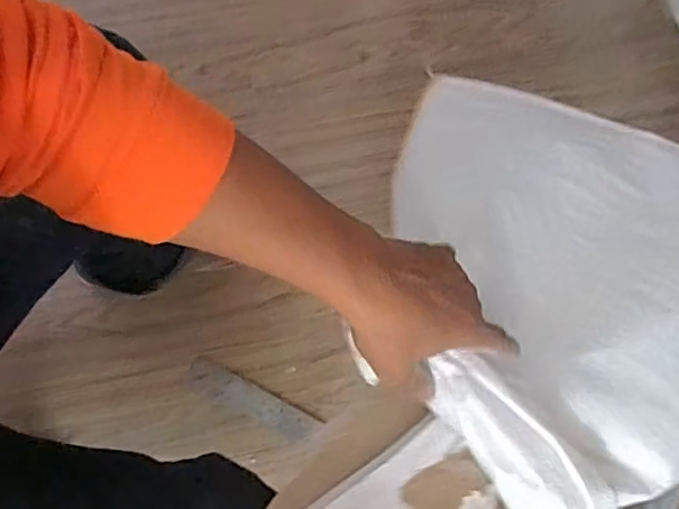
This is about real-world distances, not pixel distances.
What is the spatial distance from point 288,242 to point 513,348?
0.215 m

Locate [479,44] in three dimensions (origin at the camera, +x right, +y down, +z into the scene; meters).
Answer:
(0.200, -0.305, 0.928)

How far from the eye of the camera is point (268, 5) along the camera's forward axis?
0.923 m

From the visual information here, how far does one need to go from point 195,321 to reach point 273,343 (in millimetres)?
106

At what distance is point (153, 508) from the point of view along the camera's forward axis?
0.518m

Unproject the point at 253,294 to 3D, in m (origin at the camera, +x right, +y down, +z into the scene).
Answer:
(-0.115, 0.053, 0.824)

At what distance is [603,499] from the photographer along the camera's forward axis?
0.495 metres

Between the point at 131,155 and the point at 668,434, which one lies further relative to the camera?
the point at 668,434

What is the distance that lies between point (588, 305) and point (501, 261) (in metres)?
0.077

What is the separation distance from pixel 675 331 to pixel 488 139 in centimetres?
23.6

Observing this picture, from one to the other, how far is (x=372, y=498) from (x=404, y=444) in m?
0.047

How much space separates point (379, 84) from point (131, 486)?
62.4 centimetres

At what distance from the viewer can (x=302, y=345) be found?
821 millimetres

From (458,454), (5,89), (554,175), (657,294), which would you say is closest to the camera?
(5,89)

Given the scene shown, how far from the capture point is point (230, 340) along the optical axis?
31.99 inches

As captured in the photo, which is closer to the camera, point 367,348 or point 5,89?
point 5,89

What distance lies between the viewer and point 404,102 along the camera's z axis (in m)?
0.894

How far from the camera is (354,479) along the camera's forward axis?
483 mm

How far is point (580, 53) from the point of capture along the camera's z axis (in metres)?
0.947

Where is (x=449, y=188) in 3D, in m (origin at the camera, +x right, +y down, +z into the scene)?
(0.102, -0.062, 0.606)

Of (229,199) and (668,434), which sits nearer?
(229,199)

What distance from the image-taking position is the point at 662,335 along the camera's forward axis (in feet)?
1.807

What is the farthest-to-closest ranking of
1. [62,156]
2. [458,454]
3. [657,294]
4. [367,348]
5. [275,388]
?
1. [275,388]
2. [657,294]
3. [458,454]
4. [367,348]
5. [62,156]
